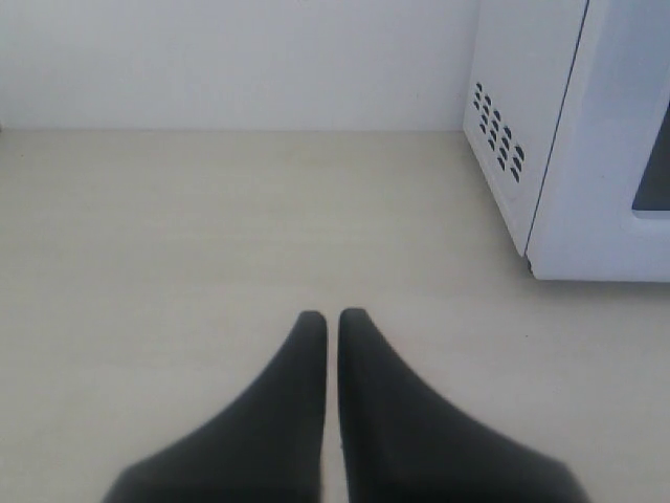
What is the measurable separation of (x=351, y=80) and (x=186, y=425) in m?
0.40

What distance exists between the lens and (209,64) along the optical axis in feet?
1.80

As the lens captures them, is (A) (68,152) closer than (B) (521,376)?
No

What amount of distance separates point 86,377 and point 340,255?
0.18 meters

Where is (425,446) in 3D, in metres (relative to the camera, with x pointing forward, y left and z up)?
(0.063, -0.011, -0.027)

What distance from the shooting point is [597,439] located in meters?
0.25

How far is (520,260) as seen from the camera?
37.1cm

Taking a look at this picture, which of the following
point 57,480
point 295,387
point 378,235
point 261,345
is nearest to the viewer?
point 295,387

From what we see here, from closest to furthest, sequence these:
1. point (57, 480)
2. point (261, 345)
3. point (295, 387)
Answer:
1. point (295, 387)
2. point (57, 480)
3. point (261, 345)

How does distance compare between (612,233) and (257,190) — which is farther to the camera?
(257,190)

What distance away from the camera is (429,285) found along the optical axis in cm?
34.4

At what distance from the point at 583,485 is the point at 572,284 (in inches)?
5.81

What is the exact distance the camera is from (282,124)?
58.4 centimetres

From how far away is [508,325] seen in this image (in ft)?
1.02

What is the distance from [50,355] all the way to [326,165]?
291mm

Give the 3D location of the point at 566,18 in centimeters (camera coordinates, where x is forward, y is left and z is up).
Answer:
(28.7, -12.9, 11.6)

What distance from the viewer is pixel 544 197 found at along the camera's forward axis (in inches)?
12.47

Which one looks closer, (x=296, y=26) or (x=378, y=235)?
(x=378, y=235)

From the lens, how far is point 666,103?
25.1cm

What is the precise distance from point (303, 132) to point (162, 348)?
331mm

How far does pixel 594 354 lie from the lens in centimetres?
28.7

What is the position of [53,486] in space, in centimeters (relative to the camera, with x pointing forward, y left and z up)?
(22.9, 12.3, -11.4)

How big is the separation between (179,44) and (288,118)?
0.14m
